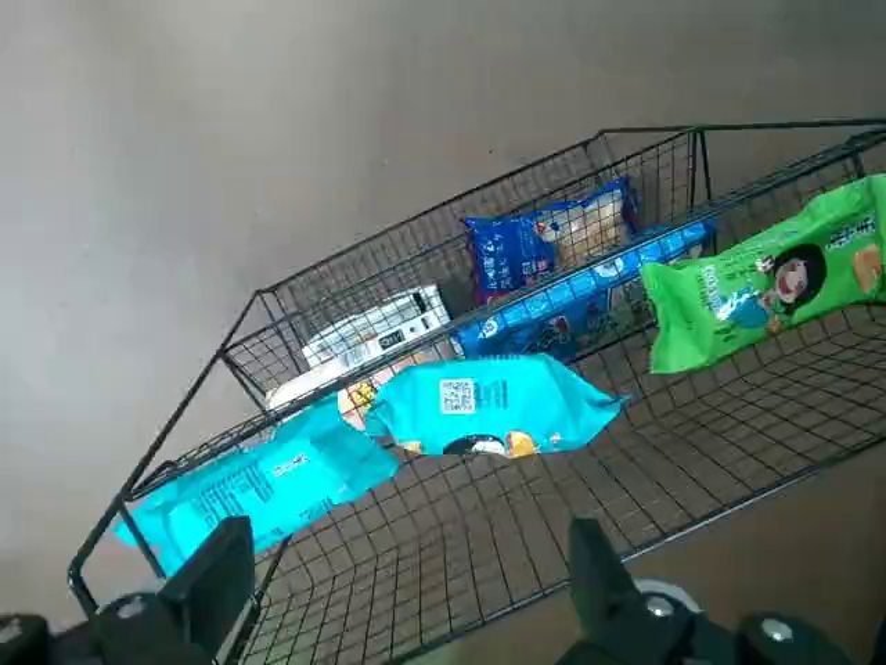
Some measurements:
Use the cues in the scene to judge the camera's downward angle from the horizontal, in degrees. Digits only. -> 83
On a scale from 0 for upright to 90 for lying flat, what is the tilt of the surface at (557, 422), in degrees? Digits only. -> 73
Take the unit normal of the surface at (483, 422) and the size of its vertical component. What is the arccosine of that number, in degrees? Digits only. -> 16
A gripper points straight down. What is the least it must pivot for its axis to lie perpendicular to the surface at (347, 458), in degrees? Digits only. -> 69
